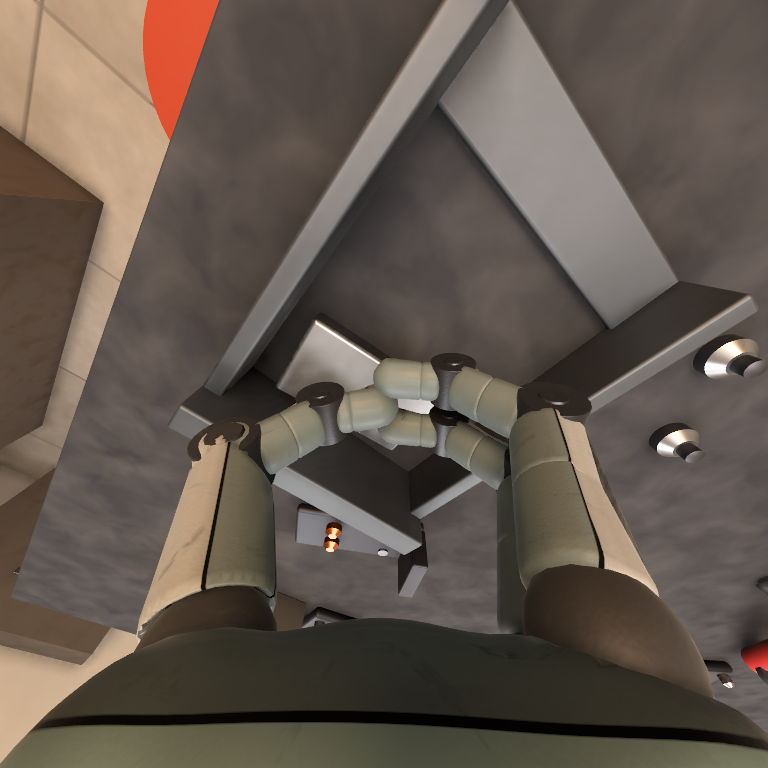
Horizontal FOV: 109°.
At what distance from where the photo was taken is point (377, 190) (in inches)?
5.59

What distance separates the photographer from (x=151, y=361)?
0.199 meters

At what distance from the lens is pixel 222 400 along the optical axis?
160mm

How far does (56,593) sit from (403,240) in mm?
678

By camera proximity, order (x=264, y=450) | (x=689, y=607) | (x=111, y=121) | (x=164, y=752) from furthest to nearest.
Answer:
(x=111, y=121)
(x=689, y=607)
(x=264, y=450)
(x=164, y=752)

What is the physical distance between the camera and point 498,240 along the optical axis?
0.151 m

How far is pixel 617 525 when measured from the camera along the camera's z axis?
44 mm

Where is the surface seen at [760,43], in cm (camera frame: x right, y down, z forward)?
(15.6, -14.1, 11.2)

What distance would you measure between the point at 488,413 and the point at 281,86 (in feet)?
0.558

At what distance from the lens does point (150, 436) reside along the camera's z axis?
23.6 centimetres

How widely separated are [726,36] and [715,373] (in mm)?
167

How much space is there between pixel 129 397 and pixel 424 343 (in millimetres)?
235

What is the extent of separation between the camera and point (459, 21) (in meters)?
0.085

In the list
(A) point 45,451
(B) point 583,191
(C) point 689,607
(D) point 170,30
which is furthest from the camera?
(A) point 45,451

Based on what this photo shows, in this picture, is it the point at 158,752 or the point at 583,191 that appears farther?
the point at 583,191

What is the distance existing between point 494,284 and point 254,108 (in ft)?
0.492

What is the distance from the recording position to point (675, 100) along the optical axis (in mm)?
121

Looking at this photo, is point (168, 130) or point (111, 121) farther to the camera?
point (111, 121)

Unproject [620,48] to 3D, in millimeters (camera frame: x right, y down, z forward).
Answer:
(100, -142, 114)

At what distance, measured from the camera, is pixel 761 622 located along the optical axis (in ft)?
1.192

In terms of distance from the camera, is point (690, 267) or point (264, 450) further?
point (690, 267)

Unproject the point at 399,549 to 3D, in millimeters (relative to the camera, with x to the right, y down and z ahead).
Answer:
(11, 121, 199)

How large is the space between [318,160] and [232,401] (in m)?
0.139
